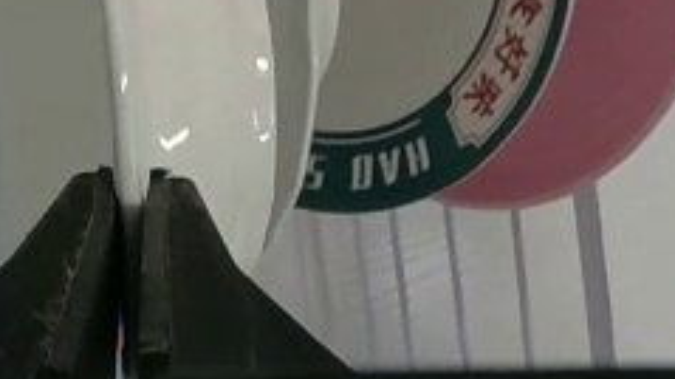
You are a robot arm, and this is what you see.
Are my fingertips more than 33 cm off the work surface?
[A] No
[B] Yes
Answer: [A]
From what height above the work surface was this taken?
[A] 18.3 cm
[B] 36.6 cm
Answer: [B]
